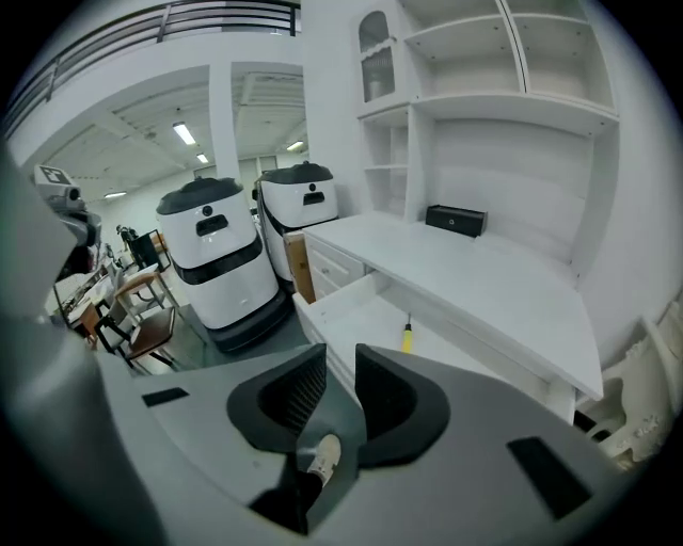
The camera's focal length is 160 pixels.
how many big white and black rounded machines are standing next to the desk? two
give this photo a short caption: robot gripper facing a white desk with shelves
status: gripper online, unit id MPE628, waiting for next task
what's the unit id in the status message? the unit id is MPE628.
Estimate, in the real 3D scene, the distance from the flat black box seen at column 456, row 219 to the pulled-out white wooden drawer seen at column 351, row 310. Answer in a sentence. The actual distance between the flat black box seen at column 456, row 219 and the pulled-out white wooden drawer seen at column 351, row 310 is close to 51.6 cm.
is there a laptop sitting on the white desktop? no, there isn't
